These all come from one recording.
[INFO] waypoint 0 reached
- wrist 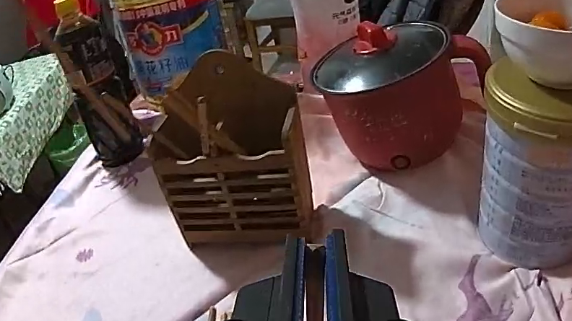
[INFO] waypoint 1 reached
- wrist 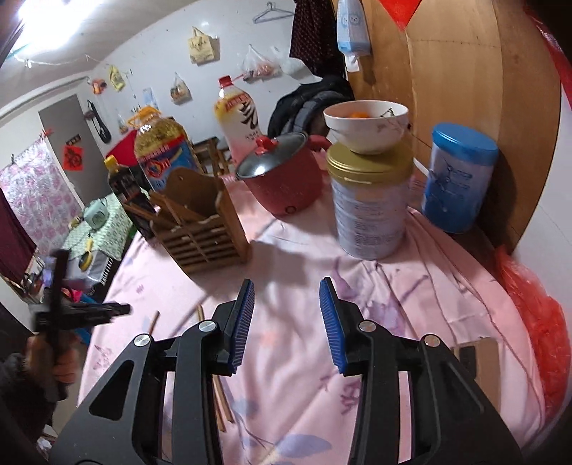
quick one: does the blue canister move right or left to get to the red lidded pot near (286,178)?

left

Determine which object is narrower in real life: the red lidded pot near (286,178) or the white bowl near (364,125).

white bowl

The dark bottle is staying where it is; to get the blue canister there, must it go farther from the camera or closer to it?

farther

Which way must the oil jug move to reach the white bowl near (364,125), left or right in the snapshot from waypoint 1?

right

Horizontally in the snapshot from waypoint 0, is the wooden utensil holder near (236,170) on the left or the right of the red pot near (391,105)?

left

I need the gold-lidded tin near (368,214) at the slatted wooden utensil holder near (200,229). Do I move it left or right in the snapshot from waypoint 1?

left

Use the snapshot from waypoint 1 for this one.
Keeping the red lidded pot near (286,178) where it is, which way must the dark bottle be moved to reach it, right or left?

right

